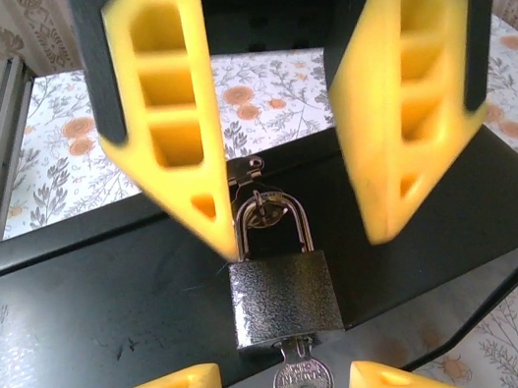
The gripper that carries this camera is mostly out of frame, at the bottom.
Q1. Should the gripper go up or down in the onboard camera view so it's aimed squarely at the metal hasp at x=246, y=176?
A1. Up

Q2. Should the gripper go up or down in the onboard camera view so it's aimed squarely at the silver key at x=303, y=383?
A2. Down

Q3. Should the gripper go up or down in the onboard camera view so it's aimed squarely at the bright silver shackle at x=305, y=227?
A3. Up

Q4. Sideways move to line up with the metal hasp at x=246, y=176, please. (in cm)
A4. 1.5 centimetres to the left

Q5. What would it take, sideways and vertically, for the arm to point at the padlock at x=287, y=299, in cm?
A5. 0.1 centimetres to the right, 0.7 centimetres up

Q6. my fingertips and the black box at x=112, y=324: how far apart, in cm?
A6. 6.6 centimetres

